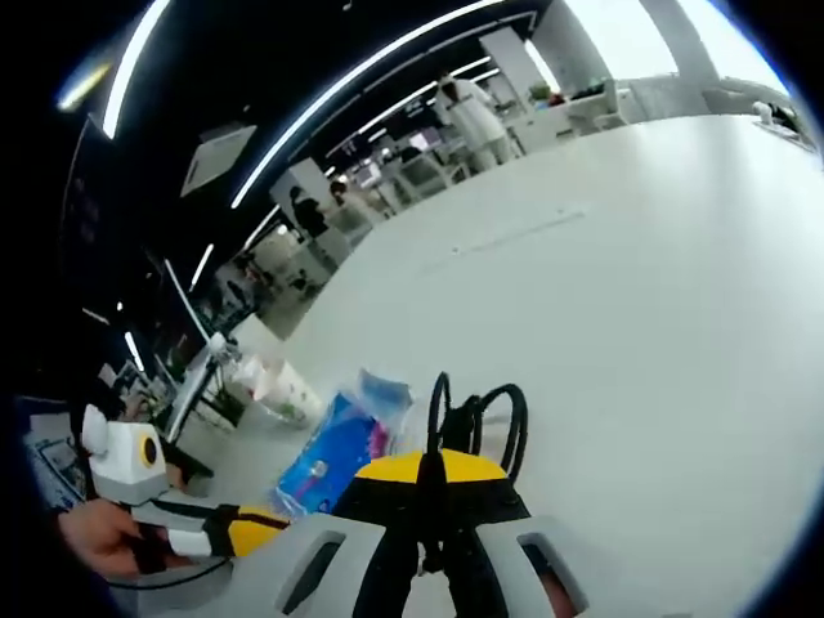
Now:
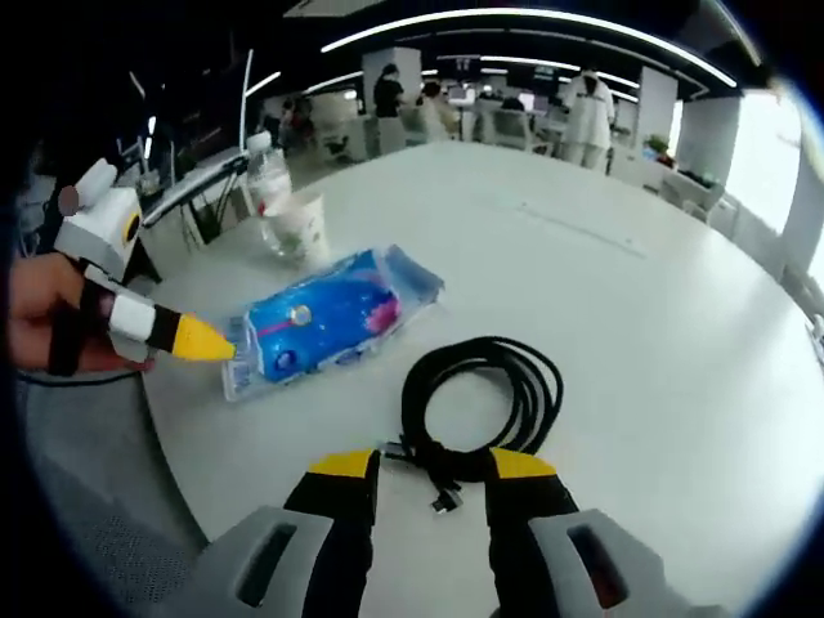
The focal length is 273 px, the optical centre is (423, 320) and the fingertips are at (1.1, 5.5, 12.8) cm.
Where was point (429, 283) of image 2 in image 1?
[399, 392]
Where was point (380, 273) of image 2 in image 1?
[357, 406]
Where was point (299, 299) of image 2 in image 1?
[313, 457]
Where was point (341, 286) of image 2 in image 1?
[336, 431]
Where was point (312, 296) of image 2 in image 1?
[321, 450]
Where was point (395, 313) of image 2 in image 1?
[383, 432]
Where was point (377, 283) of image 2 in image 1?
[359, 415]
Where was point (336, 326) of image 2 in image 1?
[347, 464]
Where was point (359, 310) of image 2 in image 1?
[360, 443]
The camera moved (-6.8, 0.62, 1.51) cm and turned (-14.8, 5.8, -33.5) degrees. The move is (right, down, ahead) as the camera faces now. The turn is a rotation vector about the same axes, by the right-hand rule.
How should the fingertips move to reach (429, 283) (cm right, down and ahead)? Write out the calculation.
Same point in image 1: (399, 392)
Lens distortion: small
Corrected for the turn = (399, 392) rotated by (14.8, -5.8, 33.5) degrees = (357, 292)
Disparity in x = 357 − 429 = -72 px
Pixels from centre = 357 − 423 = -66 px
Depth = (focal length × move right − pixels from centre × move ahead) / disparity = (273 × (-6.8) − (-66) × 1.51) / (-72) = (-1856.4 − (-99.66)) / (-72) = -1756.74 / (-72) = 24.4 cm
Right of the camera = (x − centre x) × depth / focal length = (429 − 423) × 24.4 / 273 = 0.5 cm
Down from the camera = (y − centre y) × depth / focal length = (283 − 320) × 24.4 / 273 = -3.3 cm
Offset = (right, down, depth) − fingertips = (0.5, -3.3, 24.4) − (1.1, 5.5, 12.8) = (-0.6, -8.8, 11.6) cm
Between the fingers? no
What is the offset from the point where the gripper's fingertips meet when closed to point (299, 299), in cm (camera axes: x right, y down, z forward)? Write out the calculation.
Same point in image 1: (313, 457)
Lens distortion: too large to triangulate
Depth ≈ 22.5 cm
Right of the camera ≈ -11.1 cm
Down from the camera ≈ -1.9 cm
Offset = (right, down, depth) − fingertips = (-11.1, -1.9, 22.5) − (1.1, 5.5, 12.8) = (-12.2, -7.4, 9.7) cm
Between the fingers? no
